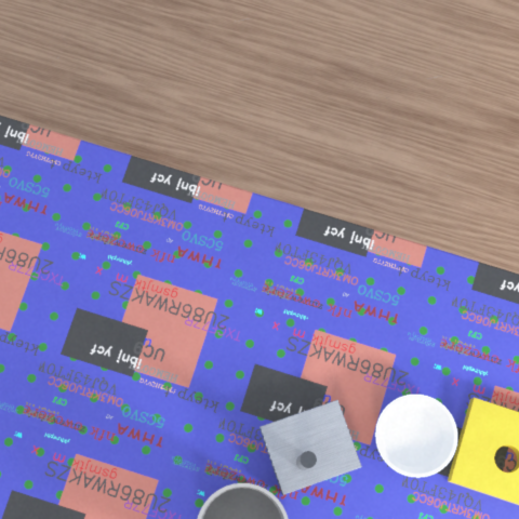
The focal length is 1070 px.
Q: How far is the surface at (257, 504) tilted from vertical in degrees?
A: approximately 90°
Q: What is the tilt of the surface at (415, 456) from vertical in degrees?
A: approximately 90°
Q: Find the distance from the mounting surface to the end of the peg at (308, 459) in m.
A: approximately 0.065m
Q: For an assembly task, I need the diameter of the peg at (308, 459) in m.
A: approximately 0.015m
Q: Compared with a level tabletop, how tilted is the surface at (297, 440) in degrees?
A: approximately 0°
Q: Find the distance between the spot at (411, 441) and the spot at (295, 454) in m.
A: approximately 0.112m
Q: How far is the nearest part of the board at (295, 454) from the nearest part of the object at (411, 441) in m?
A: approximately 0.020m
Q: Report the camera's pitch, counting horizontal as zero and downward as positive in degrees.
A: approximately 77°
